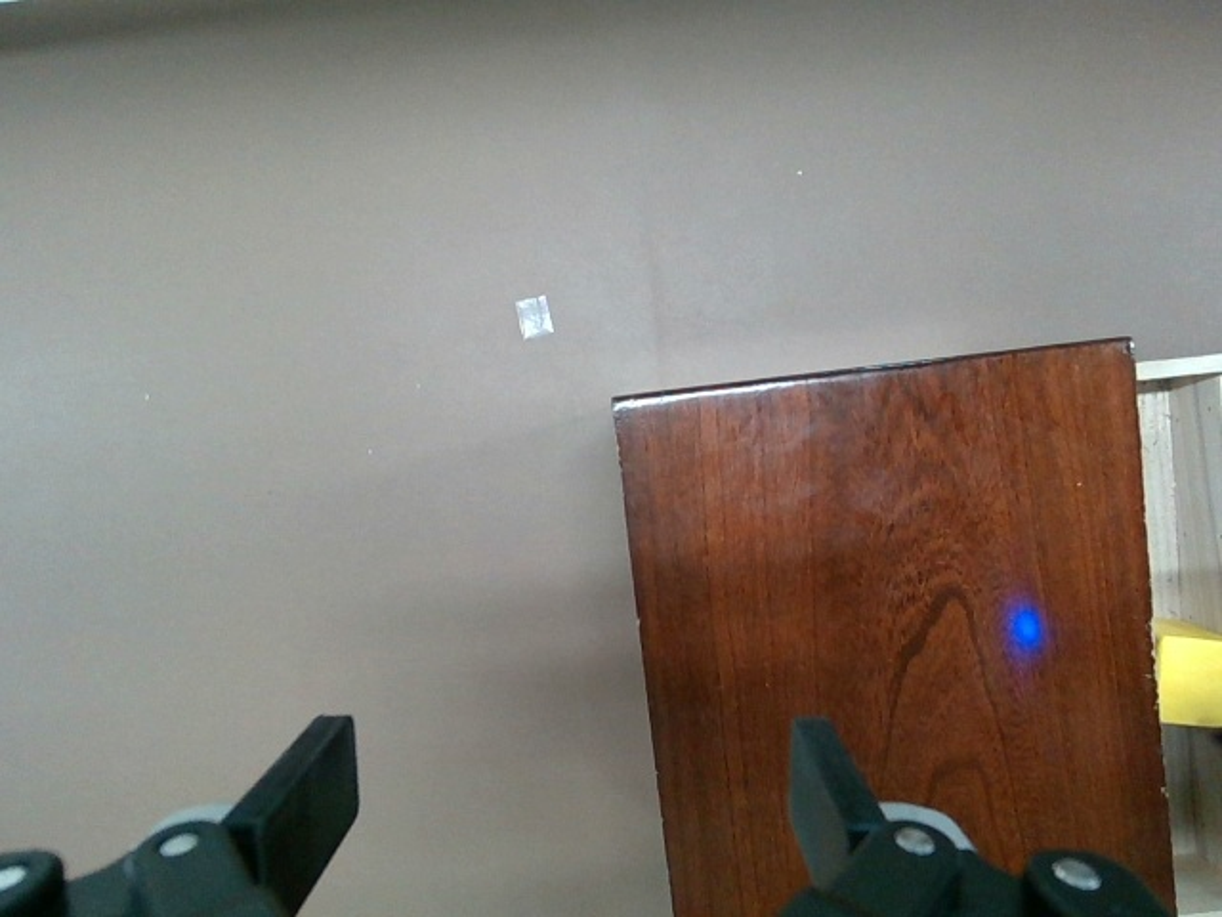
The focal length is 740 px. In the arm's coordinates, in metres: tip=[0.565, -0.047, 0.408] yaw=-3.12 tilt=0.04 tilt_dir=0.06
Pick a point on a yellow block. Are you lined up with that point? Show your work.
Yellow block: pixel (1188, 681)
Where the gripper would land: (625, 499)
Gap right in the image ~ 0.319 m
Gap up in the image ~ -0.084 m
Image right, in the arm's axes = (cos(yaw), sin(yaw)) = (cos(-3.12), sin(-3.12)) = (-1.000, -0.022)
Image up, in the arm's axes = (-sin(yaw), cos(yaw)) = (0.022, -1.000)
Move = gap right * image right + gap up * image up = 0.319 * (-1.000, -0.022) + (-0.084) * (0.022, -1.000) = (-0.321, 0.077) m
New position = tip + move = (0.565, -0.047) + (-0.321, 0.077) = (0.244, 0.030) m
Length of the move = sqrt((-0.321)**2 + 0.077**2) = 0.330 m
Lined up (within 0.02 m)? 0.330 >= 0.02, so no
